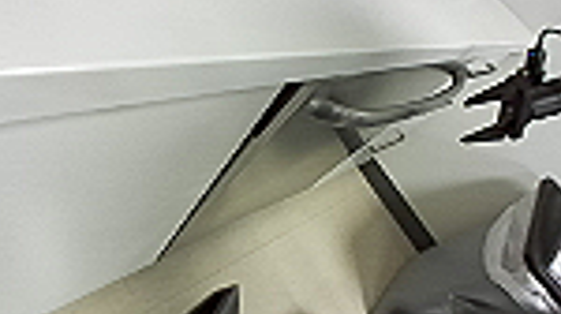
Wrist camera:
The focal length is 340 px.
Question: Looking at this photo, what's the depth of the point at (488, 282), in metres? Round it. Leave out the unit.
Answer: 0.89

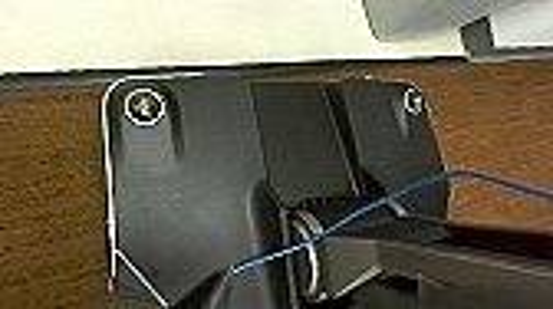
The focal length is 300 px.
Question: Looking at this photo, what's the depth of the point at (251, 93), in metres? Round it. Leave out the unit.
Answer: 0.55

